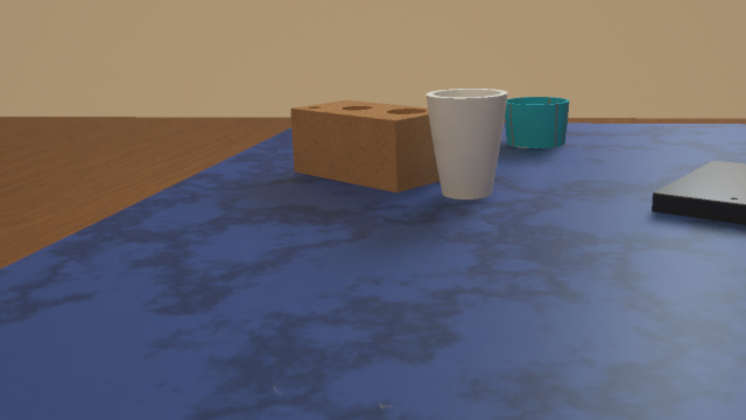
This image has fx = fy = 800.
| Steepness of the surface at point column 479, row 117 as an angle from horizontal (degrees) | 83° |
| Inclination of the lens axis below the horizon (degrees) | 15° |
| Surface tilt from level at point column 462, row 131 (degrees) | 82° |
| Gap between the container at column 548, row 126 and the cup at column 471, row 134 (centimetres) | 15.7 centimeters |
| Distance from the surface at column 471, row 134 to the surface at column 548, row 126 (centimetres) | 21.5 centimeters |
